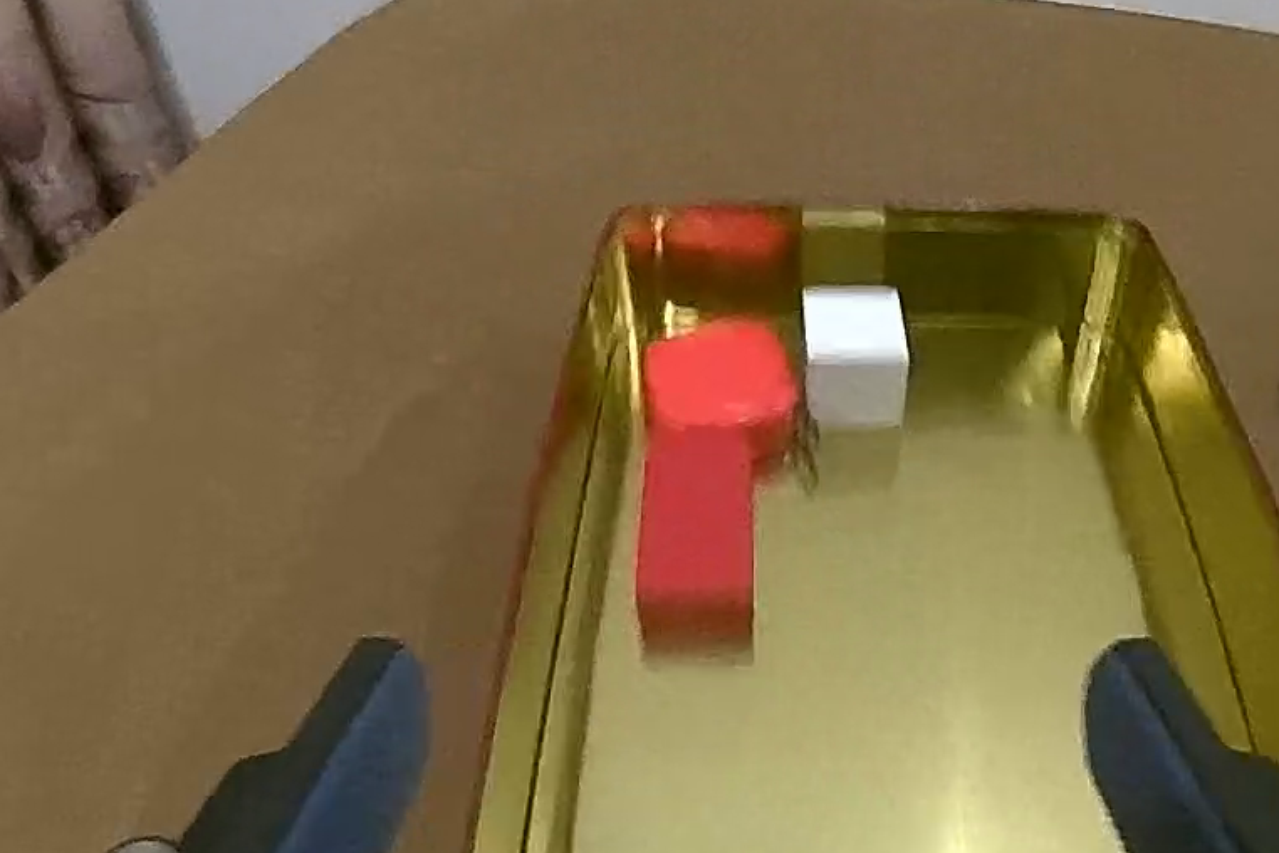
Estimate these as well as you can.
### Is the white cube @ (853, 353) narrower than a width of 10 millimeters?
[a] Yes
[b] No
[b] No

### The gold metal tray @ (1200, 397) is the target. Which way does the white cube @ (853, 353) have to move in the image to reach it, right or left?
[a] right
[b] left
[a] right

### To put the gold metal tray @ (1200, 397) where the red box @ (704, 489) is, should it go right or left in the photo?
[a] left
[b] right
[a] left

### The red box @ (704, 489) stays where it is. Does the white cube @ (853, 353) need to move up or down in the image to get there?
[a] down
[b] up
[a] down

